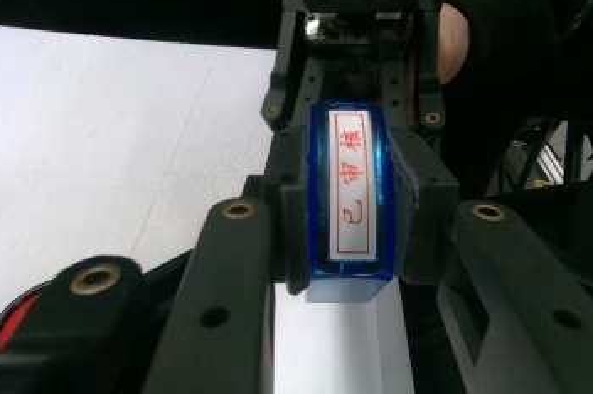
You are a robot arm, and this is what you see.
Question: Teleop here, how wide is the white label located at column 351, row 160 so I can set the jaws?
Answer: 1.2cm

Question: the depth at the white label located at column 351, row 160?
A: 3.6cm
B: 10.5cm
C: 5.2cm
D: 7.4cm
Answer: B: 10.5cm

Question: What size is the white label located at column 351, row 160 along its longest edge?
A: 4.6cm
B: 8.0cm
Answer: A: 4.6cm

